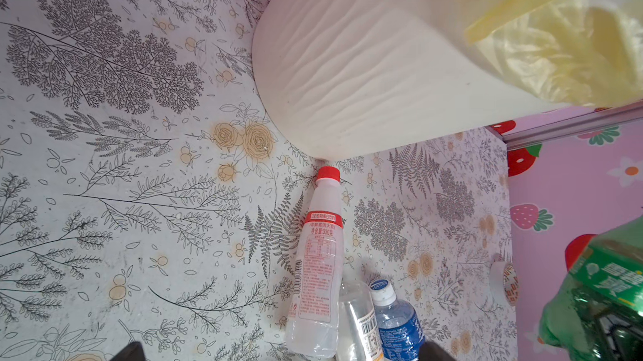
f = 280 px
A curtain is lowered over the photo from its top edge. Which of the blue label at (402, 339) or the red cap at (327, 171) gets covered first? Format: JSON -> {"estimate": "the red cap"}
After mirroring the image left-to-right, on which side of the gripper, right or left, would the red cap at (327, 171) sit? Format: JSON -> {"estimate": "left"}
